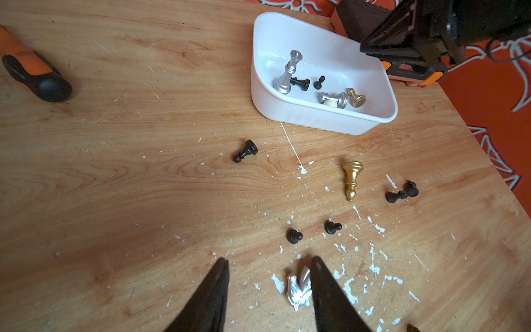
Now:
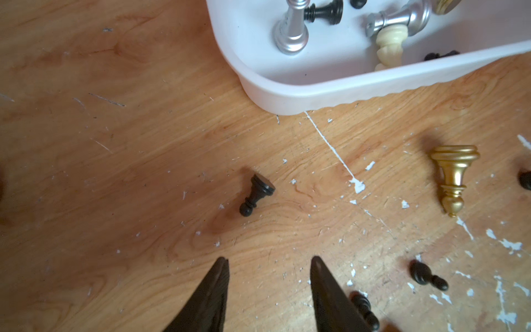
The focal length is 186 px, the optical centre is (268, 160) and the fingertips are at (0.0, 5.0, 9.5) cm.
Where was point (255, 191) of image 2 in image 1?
[247, 148]
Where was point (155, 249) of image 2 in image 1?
[170, 164]
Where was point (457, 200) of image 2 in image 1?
[352, 190]
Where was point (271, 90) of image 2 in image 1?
[272, 92]
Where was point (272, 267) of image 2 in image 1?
[243, 198]
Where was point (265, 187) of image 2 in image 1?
[254, 146]
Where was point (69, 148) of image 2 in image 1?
[134, 89]
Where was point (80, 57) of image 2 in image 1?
[159, 49]
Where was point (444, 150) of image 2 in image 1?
[348, 162]
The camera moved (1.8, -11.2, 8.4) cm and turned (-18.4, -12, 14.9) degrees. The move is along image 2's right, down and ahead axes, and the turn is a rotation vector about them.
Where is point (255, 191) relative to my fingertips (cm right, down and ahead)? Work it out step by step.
Same point in image 1: (247, 148)
Lens distortion: small
With the camera's turn undone = (247, 148) rotated by (18.4, 12, -14.9) degrees = (275, 86)
Parallax in y = 86 - 191 = -105 px
Pixels from centre = 86 - 160 = -74 px
Depth = (focal length * move down - pixels from centre * move ahead) / parallax = (186 * (-11.2) - (-74) * 8.4) / (-105) = (-2083.2 - (-621.6)) / (-105) = -1461.6 / (-105) = 13.9 cm
Right of the camera = (x - centre x) * depth / focal length = (255 - 268) * 13.9 / 186 = -1.0 cm
Down from the camera = (y - centre y) * depth / focal length = (191 - 160) * 13.9 / 186 = 2.3 cm
From the fingertips = (right, down, depth) - fingertips = (-1.0, 2.3, 13.9) - (0.0, 5.0, 9.5) = (-1.0, -2.7, 4.4) cm
Between the fingers? no
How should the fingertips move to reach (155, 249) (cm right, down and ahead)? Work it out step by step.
Same point in image 1: (170, 164)
Lens distortion: small
With the camera's turn undone = (170, 164) rotated by (18.4, 12, -14.9) degrees = (210, 125)
Parallax in y = 125 - 249 = -124 px
Pixels from centre = 125 - 160 = -35 px
Depth = (focal length * move down - pixels from centre * move ahead) / parallax = (186 * (-11.2) - (-35) * 8.4) / (-124) = (-2083.2 - (-294)) / (-124) = -1789.2 / (-124) = 14.4 cm
Right of the camera ~ -8.7 cm
Down from the camera ~ 6.5 cm
From the fingertips = (right, down, depth) - fingertips = (-8.7, 6.5, 14.4) - (0.0, 5.0, 9.5) = (-8.7, 1.5, 4.9) cm
Between the fingers? no
